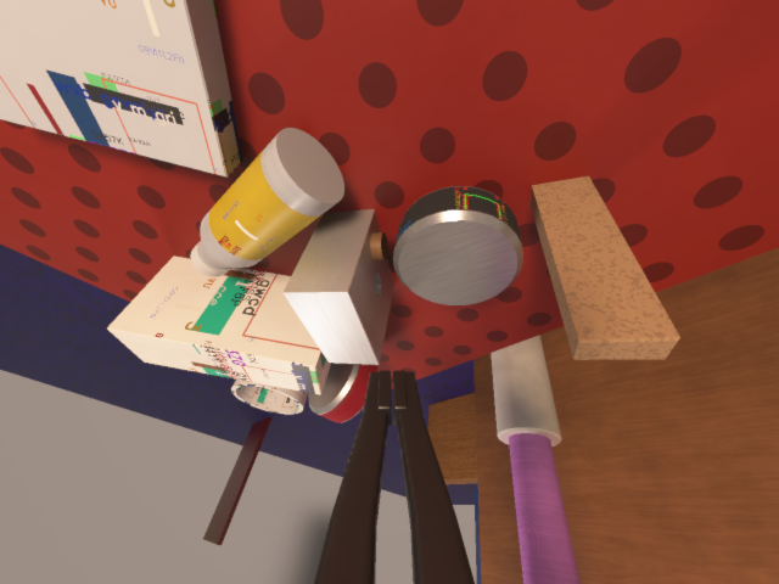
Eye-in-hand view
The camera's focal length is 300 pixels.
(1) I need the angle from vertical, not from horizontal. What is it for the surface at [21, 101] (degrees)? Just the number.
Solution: 90
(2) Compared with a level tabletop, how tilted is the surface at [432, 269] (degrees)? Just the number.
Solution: 0
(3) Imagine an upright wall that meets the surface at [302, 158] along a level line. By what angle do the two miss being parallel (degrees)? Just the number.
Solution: 0
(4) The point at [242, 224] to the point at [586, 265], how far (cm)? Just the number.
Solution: 18.6
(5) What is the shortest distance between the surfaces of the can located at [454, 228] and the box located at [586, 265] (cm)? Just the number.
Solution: 1.1
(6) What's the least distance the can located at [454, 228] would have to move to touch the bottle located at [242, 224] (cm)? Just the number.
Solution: 4.3
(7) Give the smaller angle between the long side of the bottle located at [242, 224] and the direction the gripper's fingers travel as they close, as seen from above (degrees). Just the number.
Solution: 39
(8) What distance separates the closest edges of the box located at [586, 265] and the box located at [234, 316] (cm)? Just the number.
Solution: 16.9
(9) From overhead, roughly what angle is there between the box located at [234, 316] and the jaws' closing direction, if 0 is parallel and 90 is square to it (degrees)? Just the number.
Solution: 6
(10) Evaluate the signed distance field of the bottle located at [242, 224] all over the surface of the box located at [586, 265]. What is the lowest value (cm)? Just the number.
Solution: 11.4
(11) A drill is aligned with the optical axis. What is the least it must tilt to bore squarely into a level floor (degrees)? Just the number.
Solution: 49
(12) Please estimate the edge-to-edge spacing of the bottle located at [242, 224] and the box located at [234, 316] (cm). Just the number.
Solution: 1.9
